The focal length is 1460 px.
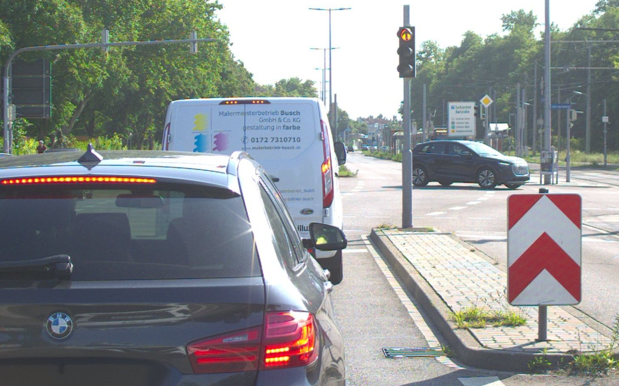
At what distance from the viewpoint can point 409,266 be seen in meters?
17.0

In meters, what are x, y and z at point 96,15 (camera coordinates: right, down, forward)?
(-8.88, -7.40, 60.82)

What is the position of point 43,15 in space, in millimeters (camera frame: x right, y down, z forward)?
(-10732, -7146, 58743)

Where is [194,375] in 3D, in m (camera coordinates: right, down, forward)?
(-0.35, 0.56, 4.52)

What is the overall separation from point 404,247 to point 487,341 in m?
8.83

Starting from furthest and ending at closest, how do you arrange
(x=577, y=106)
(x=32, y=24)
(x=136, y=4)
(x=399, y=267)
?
1. (x=136, y=4)
2. (x=32, y=24)
3. (x=577, y=106)
4. (x=399, y=267)

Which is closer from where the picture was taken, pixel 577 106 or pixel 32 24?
pixel 577 106

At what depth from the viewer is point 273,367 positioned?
185 inches

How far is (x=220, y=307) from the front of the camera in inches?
178

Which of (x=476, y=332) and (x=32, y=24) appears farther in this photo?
(x=32, y=24)

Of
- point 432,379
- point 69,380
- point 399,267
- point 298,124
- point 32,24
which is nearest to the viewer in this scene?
point 69,380

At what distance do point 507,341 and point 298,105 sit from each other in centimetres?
517

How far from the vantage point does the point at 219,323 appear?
15.0 feet

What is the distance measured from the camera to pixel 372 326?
1202 centimetres

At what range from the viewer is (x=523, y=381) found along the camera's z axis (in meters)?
9.26

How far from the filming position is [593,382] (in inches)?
374

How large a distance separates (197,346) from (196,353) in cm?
2

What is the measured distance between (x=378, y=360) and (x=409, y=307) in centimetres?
303

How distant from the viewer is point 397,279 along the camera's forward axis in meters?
16.1

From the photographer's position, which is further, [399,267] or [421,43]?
[421,43]

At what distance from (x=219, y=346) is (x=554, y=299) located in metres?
5.70

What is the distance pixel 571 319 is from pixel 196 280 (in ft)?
24.8

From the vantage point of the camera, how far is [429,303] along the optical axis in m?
13.7
